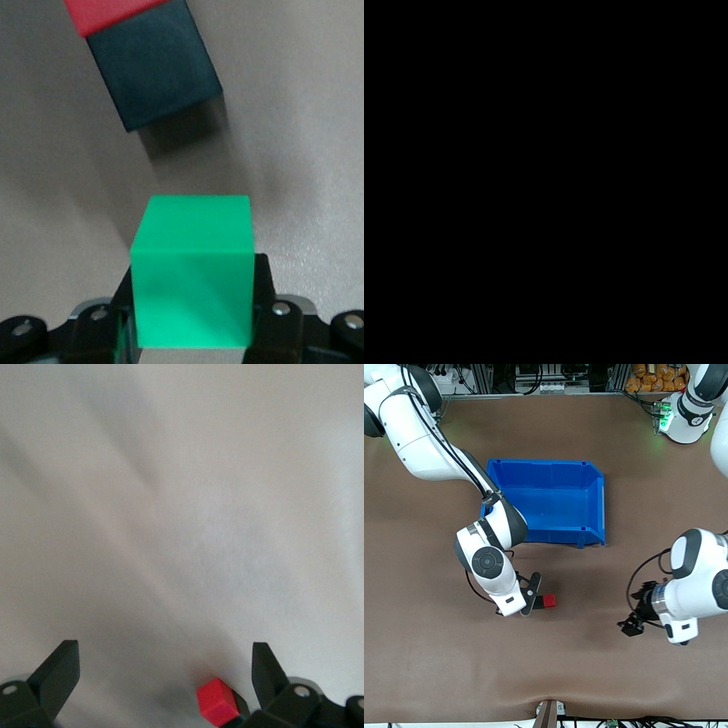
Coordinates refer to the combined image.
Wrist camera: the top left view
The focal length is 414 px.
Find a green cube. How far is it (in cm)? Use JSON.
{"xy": [194, 283], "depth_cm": 11.2}
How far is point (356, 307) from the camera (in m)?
0.18
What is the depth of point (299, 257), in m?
0.17
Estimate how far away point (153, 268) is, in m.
0.11
